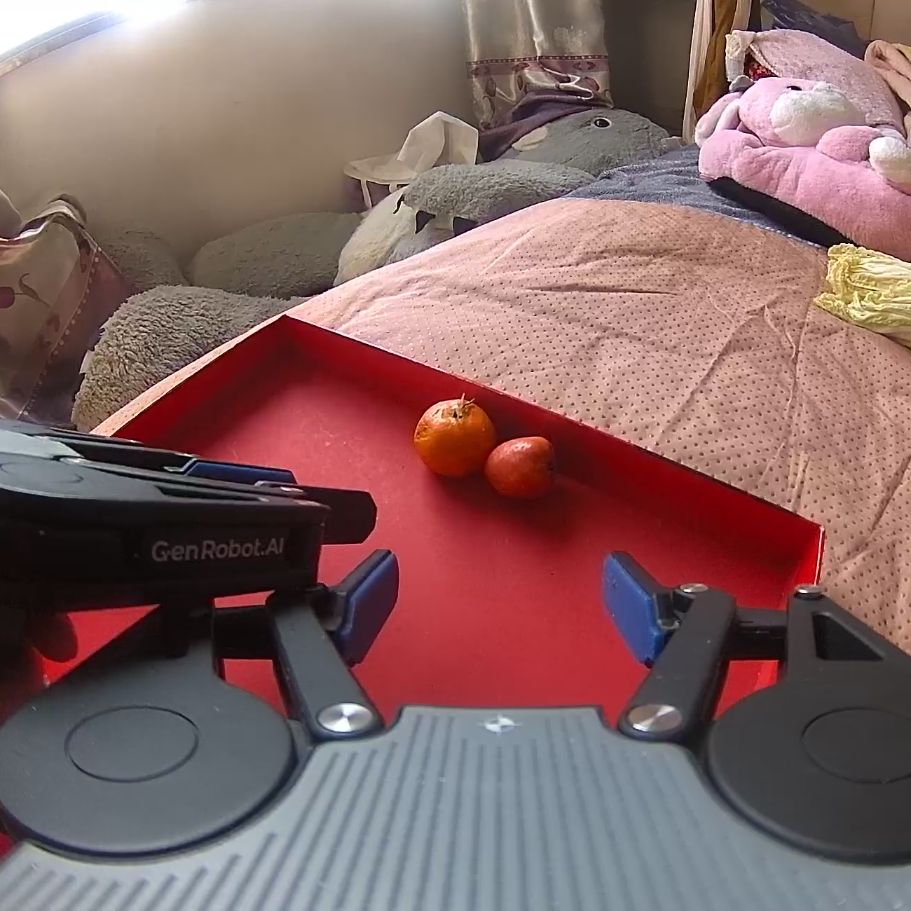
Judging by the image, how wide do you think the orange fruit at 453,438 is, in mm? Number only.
36
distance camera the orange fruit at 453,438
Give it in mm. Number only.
242
